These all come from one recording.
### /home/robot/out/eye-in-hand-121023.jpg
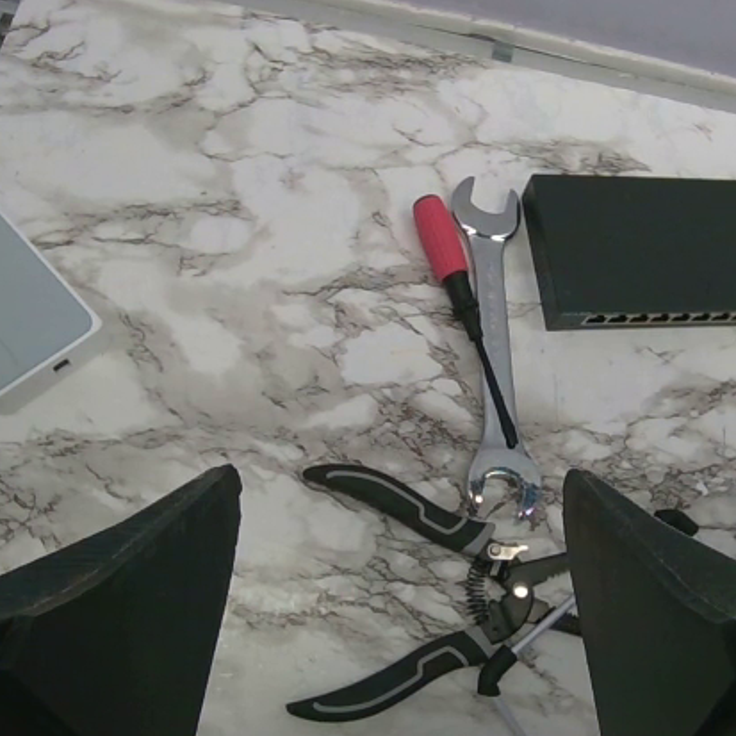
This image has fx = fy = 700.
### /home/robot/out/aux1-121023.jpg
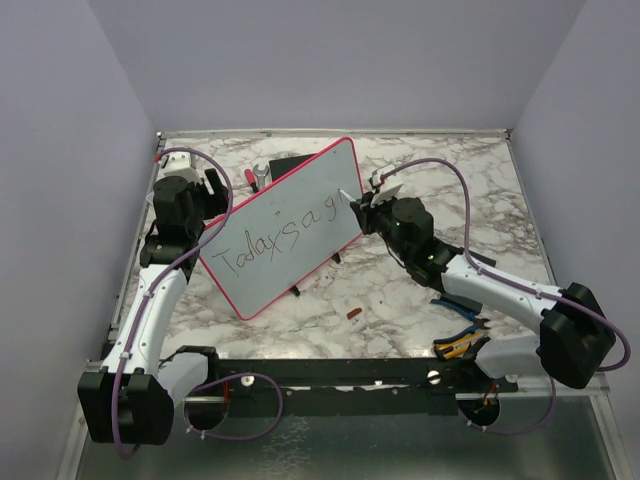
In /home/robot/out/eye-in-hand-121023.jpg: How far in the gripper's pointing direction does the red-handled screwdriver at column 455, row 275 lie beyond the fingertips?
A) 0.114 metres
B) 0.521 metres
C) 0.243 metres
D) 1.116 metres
C)

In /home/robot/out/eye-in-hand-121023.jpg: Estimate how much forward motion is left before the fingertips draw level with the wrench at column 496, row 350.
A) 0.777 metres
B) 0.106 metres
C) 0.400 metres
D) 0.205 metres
D)

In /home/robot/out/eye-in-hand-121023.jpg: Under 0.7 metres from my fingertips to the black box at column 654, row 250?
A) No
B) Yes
B)

